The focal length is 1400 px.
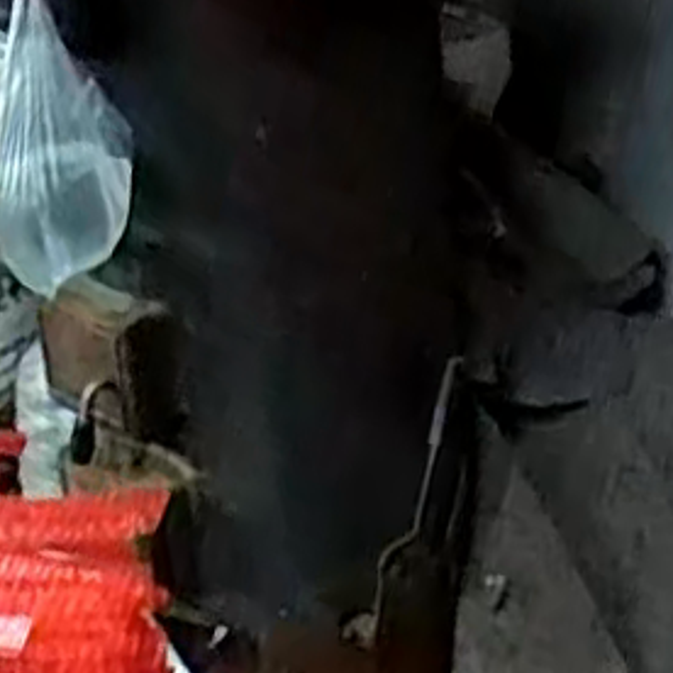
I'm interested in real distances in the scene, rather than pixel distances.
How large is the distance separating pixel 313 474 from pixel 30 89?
0.485 metres

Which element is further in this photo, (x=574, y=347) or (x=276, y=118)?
(x=574, y=347)

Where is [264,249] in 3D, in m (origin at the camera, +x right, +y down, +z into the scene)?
(-0.070, -0.084, 1.352)

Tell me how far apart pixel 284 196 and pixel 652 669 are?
2.000 ft

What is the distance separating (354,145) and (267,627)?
49.6 centimetres

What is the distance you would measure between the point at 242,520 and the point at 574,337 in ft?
1.344

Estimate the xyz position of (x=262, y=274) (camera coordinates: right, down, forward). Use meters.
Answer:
(-0.072, -0.060, 1.354)

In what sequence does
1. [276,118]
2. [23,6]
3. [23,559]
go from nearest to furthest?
[23,559] → [23,6] → [276,118]

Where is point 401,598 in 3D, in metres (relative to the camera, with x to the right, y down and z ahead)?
(0.066, 0.269, 1.457)

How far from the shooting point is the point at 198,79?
127.5 centimetres

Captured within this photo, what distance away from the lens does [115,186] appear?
1.218 meters

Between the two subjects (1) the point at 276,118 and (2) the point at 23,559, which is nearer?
(2) the point at 23,559

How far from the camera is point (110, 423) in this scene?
4.373ft

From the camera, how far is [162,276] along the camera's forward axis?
1.308 m

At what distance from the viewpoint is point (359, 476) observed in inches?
56.62

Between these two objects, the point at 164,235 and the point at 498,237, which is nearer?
the point at 164,235

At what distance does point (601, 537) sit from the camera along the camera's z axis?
147.8 centimetres

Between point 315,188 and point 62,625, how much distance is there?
1042 mm

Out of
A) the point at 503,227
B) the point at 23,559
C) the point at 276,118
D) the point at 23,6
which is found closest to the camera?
the point at 23,559

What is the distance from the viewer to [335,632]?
1.433 m

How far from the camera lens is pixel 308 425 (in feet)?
4.642

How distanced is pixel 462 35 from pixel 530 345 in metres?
0.341

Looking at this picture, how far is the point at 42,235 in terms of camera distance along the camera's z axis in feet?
3.925
